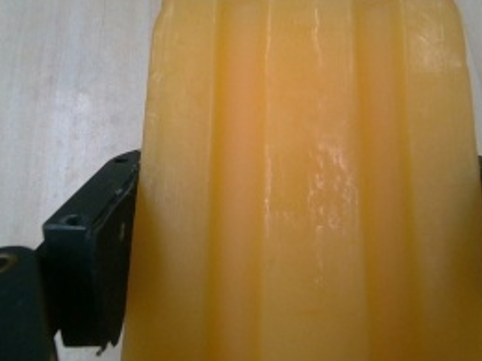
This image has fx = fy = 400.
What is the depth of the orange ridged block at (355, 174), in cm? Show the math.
Actual span ≈ 6.6 cm
Endpoints: (141, 174), (477, 174)
Span in the image = 477 - 141 = 336 px
Distance from the camera = focal length × actual span / span in the image = 400 × 6.6 / 336 = 7.9 cm
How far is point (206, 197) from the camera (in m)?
0.077
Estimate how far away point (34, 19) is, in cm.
22.0
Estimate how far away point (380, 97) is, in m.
0.082
